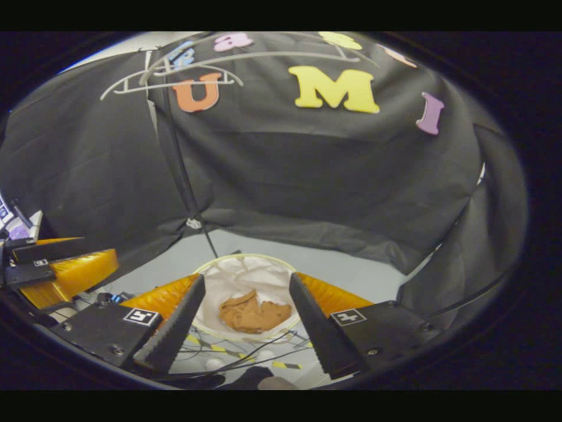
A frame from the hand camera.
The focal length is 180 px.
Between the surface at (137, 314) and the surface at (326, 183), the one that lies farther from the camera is the surface at (326, 183).
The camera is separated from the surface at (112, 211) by 73.8 cm.
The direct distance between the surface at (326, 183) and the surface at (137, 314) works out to 94.0 cm.
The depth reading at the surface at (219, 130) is 82.5 cm.
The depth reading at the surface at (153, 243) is 106.8 cm.
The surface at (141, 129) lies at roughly 56.0 cm from the camera.
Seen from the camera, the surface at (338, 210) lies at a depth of 100.9 cm.
